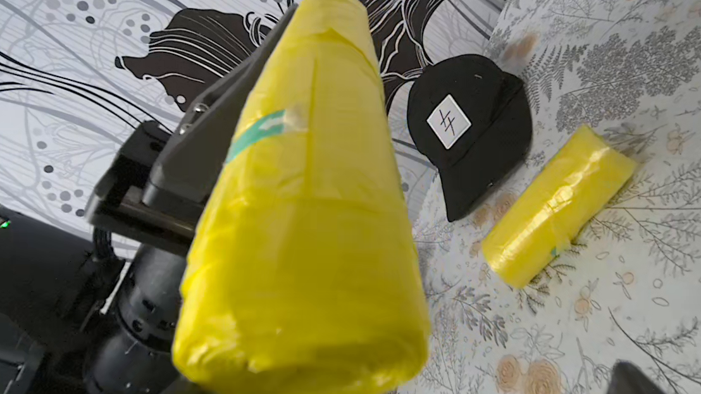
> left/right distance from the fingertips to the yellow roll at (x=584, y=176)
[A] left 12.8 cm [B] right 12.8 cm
[B] right 12.8 cm
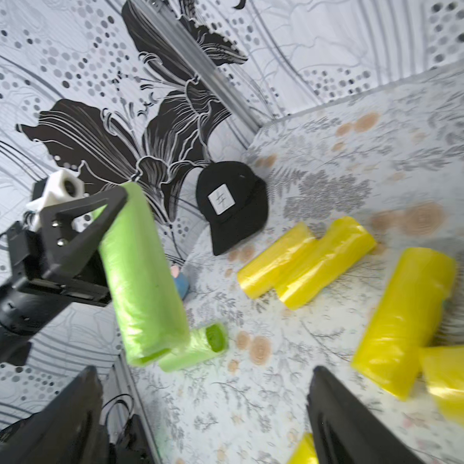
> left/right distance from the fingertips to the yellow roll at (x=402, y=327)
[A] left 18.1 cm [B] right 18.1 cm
[B] right 18.1 cm
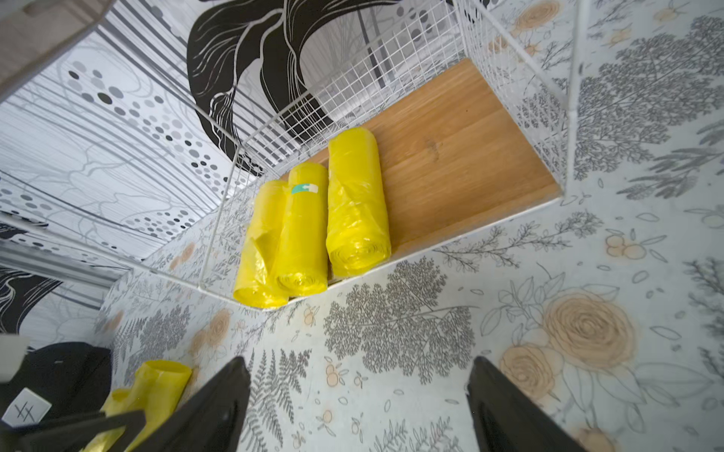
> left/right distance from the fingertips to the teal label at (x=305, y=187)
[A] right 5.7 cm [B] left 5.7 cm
[B] left 5.7 cm
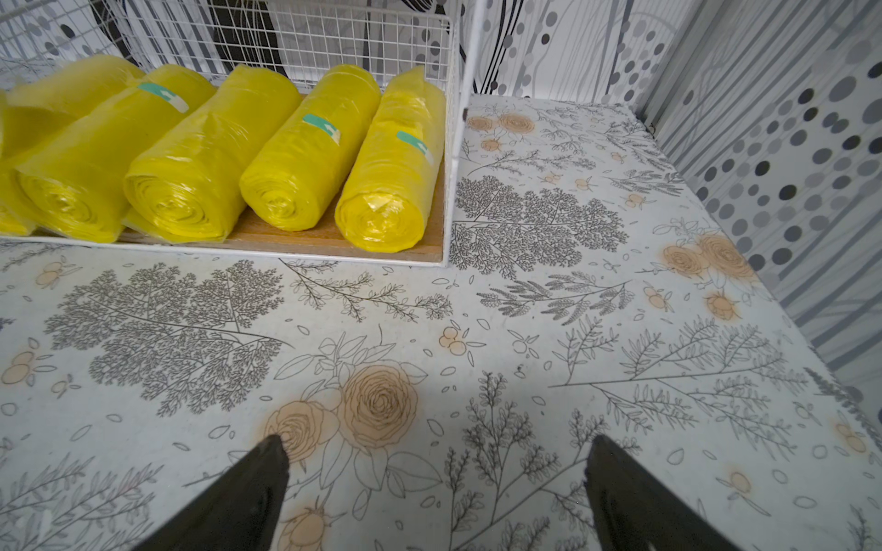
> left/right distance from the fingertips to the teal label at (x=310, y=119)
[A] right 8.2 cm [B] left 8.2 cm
[B] left 8.2 cm
